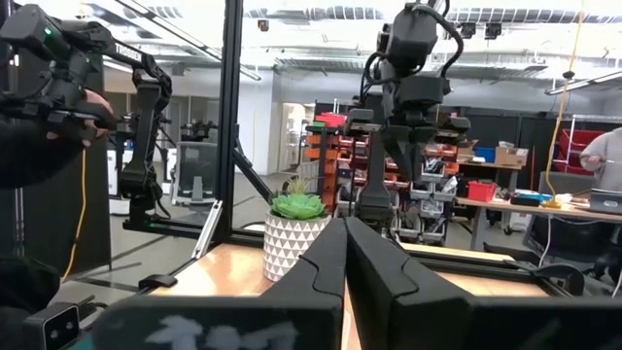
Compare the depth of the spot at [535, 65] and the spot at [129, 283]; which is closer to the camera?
I'd say the spot at [129, 283].

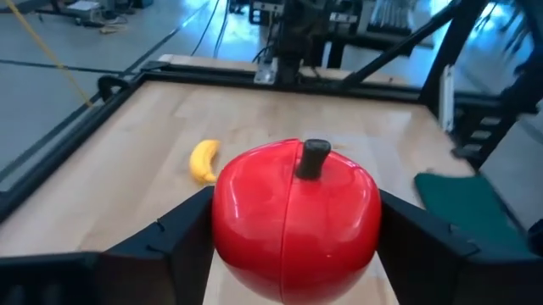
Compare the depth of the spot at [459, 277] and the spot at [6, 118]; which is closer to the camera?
I'd say the spot at [459, 277].

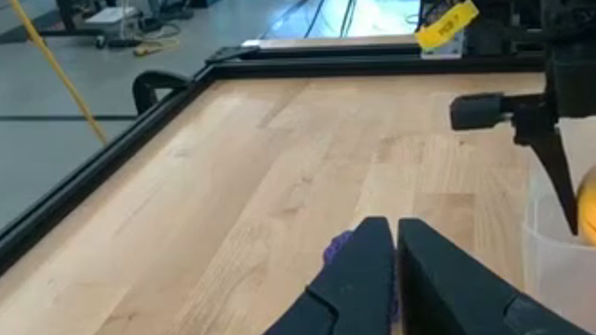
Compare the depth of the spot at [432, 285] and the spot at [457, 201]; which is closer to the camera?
I'd say the spot at [432, 285].

